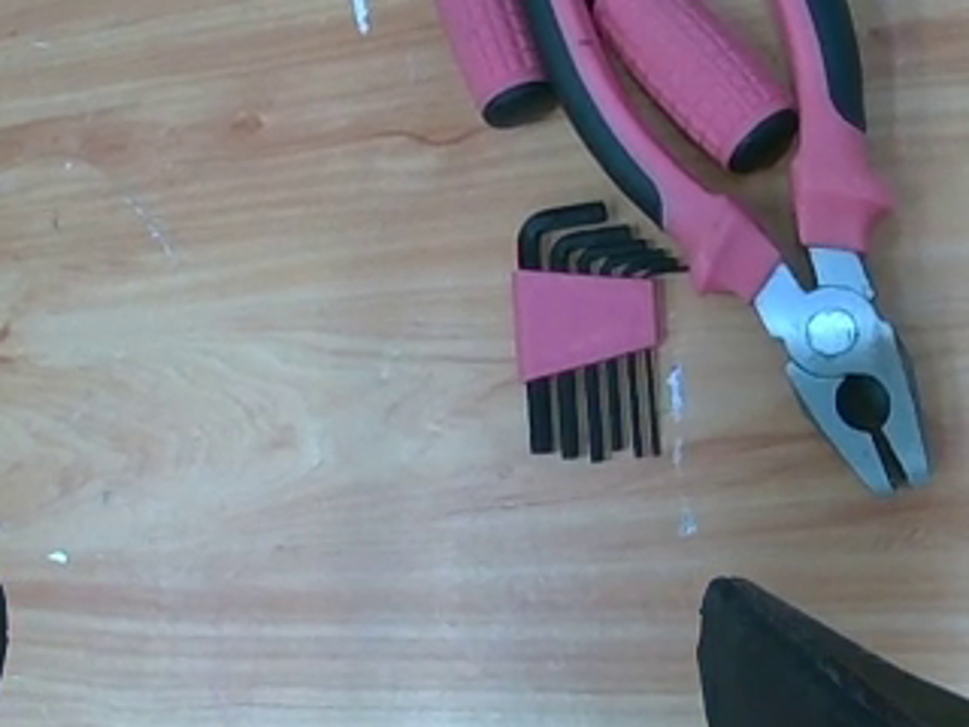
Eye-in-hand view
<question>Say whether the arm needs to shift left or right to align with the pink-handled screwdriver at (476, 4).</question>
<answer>Right</answer>
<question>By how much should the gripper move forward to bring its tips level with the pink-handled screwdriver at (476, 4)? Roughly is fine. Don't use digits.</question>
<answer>Nineteen centimetres</answer>
